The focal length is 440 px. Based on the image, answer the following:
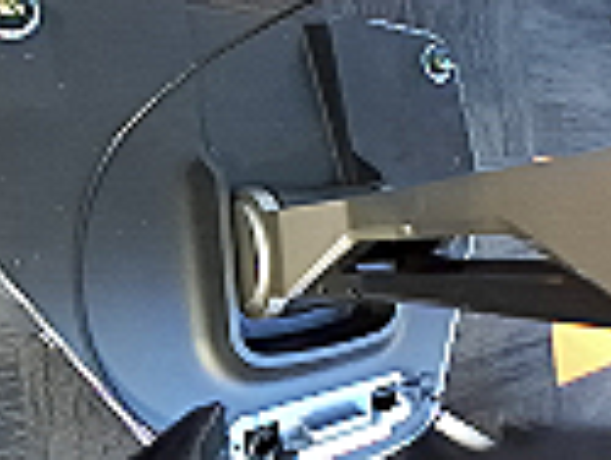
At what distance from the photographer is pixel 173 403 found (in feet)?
1.310

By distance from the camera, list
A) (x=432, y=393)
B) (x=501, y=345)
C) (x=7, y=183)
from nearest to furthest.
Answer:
(x=7, y=183)
(x=432, y=393)
(x=501, y=345)

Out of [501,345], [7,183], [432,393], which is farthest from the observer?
[501,345]

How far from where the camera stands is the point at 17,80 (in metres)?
0.382

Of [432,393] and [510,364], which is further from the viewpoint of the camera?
[510,364]

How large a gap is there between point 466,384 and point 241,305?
87.5 centimetres

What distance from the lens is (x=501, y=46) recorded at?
119.6 cm

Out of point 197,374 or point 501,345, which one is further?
point 501,345

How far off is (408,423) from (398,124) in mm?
388

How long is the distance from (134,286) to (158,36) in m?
0.266

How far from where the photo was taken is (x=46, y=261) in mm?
367

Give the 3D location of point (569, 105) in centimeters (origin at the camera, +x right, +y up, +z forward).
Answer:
(77.1, 36.5, 133.9)

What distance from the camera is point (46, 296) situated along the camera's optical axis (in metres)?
0.364

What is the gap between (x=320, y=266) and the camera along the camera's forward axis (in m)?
0.339

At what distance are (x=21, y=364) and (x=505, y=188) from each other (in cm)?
67.2

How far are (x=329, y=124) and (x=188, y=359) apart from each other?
35.0 centimetres

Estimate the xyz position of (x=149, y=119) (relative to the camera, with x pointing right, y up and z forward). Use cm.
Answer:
(-15.9, 11.2, 43.9)

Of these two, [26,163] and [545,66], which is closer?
[26,163]

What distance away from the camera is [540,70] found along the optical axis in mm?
1277

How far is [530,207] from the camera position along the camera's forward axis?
201 millimetres

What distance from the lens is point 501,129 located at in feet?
3.881

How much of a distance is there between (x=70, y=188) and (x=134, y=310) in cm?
12.6

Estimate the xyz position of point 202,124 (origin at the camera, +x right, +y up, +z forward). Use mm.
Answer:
(-112, 114, 473)
